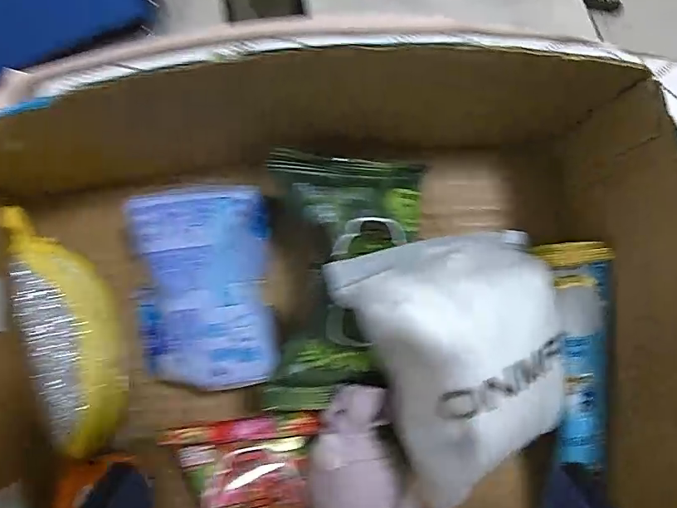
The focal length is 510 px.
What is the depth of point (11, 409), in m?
0.235
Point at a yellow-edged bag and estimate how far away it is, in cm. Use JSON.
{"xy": [61, 301], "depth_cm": 22.7}
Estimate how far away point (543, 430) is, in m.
0.235
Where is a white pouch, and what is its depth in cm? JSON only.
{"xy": [458, 316], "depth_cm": 19.9}
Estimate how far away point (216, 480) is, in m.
0.237
